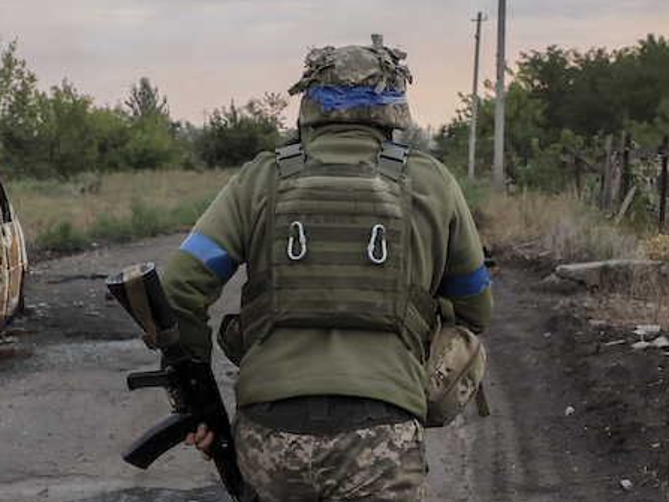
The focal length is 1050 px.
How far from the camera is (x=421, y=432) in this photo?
8.92ft

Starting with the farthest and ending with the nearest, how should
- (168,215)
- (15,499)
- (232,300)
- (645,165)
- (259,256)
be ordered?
1. (168,215)
2. (645,165)
3. (232,300)
4. (15,499)
5. (259,256)

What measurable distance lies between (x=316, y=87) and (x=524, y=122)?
47432mm

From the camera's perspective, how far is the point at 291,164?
107 inches

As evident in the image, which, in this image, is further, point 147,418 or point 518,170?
point 518,170

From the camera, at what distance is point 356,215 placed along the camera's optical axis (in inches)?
103

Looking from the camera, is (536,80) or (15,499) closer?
(15,499)

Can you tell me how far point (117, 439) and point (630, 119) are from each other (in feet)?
162

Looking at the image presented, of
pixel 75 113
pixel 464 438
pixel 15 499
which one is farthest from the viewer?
pixel 75 113

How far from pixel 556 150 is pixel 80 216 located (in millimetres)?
11595

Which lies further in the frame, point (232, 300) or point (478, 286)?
point (232, 300)

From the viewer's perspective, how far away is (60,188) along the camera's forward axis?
1550 inches

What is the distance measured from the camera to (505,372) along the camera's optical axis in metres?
8.59

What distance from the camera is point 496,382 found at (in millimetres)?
8295

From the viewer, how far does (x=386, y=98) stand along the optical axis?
2791mm

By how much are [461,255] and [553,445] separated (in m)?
3.83

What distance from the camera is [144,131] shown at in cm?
6215

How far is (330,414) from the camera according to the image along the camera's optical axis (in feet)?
8.37

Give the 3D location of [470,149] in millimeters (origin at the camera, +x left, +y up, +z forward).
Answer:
(-5188, 3920, 42314)

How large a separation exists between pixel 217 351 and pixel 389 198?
6809mm

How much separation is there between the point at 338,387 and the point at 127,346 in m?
7.63

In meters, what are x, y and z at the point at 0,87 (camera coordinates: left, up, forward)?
(9.70, 4.78, 29.83)

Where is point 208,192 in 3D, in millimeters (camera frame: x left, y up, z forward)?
(4649, 2150, 38452)
